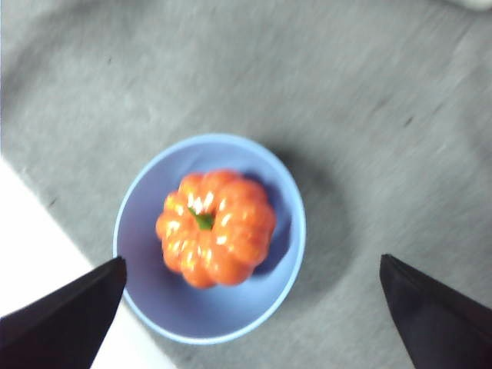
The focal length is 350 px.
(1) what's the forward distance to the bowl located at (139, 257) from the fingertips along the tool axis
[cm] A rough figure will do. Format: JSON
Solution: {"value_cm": 11}
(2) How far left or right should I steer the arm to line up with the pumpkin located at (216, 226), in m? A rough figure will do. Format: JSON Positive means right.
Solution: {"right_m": -0.02}
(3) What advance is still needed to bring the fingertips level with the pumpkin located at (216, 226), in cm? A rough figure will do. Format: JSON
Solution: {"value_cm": 9}
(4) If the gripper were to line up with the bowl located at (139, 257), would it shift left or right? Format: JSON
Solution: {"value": "left"}
